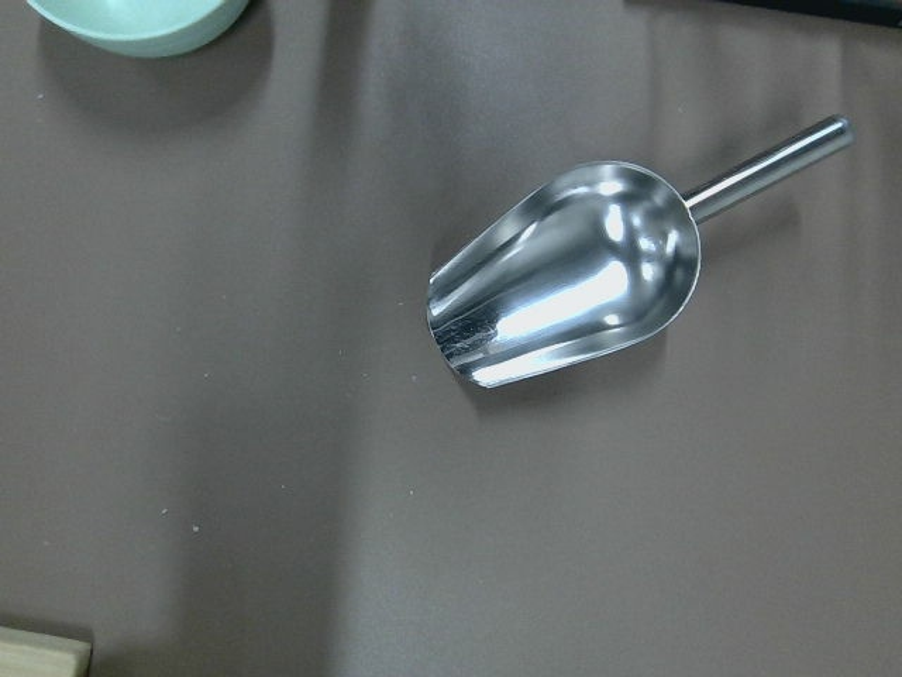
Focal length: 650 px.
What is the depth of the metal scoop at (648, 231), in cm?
33.8
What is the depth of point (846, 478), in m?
0.37
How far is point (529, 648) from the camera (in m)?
0.35
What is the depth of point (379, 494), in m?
0.36
